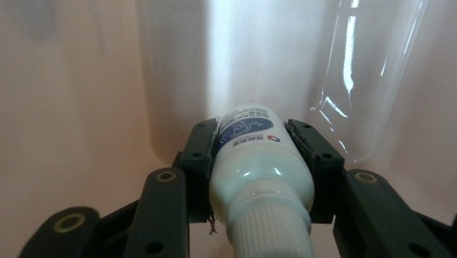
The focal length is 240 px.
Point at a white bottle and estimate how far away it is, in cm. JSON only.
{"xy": [261, 185], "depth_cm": 6.5}
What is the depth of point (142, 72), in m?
0.13
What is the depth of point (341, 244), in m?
0.07
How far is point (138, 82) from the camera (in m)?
0.13
